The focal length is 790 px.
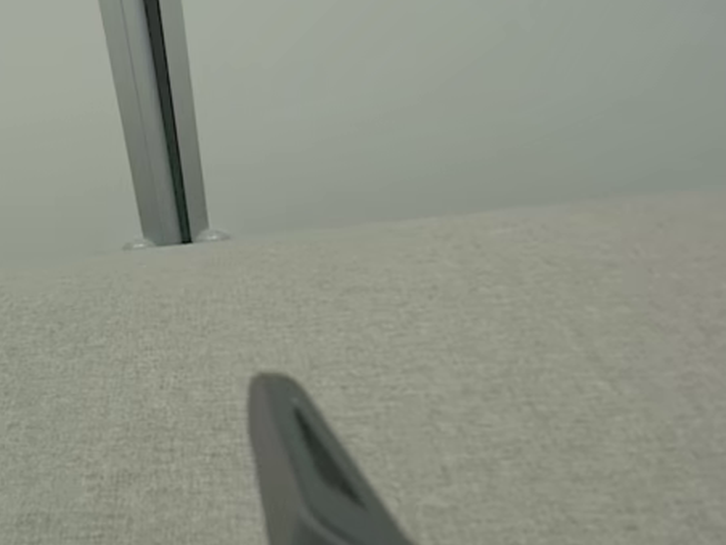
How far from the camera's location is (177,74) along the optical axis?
675mm

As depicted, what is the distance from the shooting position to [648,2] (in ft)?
2.283

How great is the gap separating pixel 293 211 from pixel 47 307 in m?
0.391

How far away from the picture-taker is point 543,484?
260 millimetres

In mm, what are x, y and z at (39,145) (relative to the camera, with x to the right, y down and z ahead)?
(-287, -121, 682)

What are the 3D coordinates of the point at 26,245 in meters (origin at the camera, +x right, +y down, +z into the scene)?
(-0.318, -0.032, 0.719)

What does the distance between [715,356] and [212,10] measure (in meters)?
0.477

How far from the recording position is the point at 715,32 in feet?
2.339

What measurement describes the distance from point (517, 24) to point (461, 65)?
0.156 ft

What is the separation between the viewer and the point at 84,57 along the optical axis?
65.4 cm

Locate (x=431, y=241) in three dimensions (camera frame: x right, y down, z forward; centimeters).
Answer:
(3.2, -1.5, 43.4)

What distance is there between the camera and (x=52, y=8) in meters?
0.633

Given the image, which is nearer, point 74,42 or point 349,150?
point 74,42

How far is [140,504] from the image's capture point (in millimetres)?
241

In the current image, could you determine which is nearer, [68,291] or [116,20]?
[68,291]

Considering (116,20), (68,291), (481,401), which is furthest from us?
(116,20)

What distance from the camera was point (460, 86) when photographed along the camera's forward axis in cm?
70.8

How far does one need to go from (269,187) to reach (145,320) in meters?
0.392

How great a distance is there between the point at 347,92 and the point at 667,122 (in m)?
0.254

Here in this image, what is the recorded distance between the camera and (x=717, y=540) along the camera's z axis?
0.244 metres

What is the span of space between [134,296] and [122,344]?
2.01 inches

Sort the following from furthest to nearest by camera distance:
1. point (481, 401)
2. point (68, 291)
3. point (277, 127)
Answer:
point (277, 127) → point (68, 291) → point (481, 401)
